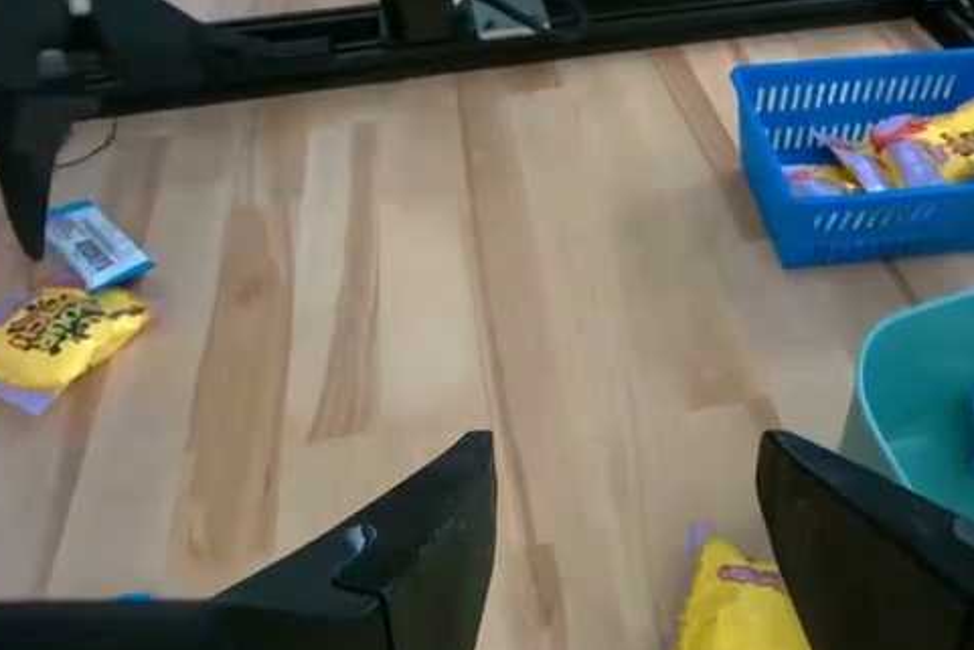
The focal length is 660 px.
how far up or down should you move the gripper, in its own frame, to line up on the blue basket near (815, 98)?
up 6.1 centimeters
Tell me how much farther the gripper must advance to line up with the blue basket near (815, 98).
around 30.6 centimeters
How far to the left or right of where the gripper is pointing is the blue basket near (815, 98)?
right 12.1 centimeters
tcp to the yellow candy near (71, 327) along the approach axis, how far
around 19.8 centimeters
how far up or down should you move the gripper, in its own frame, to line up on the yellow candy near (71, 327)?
down 4.1 centimeters
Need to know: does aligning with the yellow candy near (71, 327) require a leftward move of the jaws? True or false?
true
